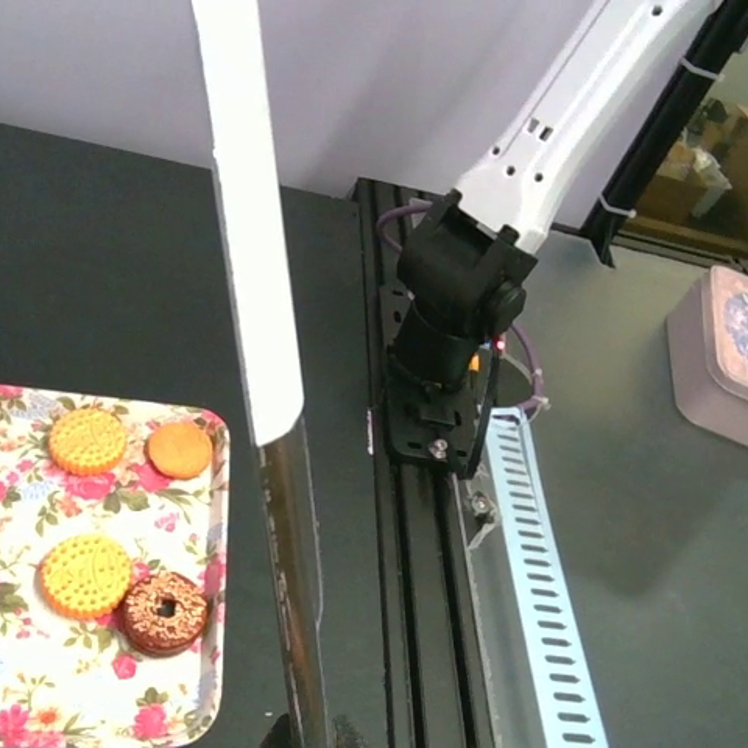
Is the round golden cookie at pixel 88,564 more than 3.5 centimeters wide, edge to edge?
Yes

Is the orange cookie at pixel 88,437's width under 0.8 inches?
No

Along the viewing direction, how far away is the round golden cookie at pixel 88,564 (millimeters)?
365 millimeters

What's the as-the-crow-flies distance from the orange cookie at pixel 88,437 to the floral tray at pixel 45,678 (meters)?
0.146 meters

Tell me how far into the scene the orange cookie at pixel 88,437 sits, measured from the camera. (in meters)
0.424 meters

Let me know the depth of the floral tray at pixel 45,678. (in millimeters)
330 millimeters

